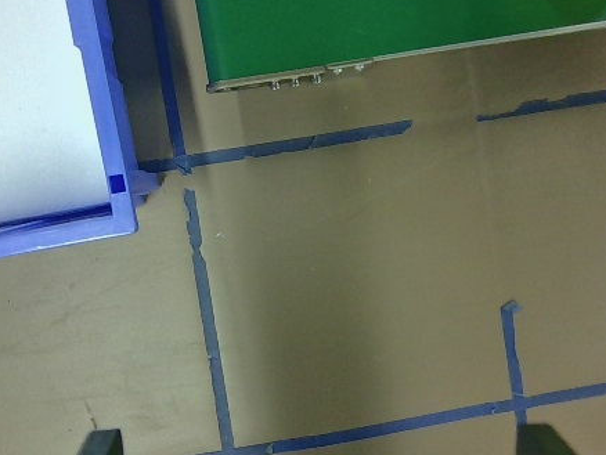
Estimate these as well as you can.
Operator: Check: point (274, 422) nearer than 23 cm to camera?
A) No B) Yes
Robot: A)
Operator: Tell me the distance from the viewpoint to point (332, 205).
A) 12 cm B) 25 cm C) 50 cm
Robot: C)
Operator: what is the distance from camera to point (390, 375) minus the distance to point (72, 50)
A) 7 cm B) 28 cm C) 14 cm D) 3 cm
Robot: A)
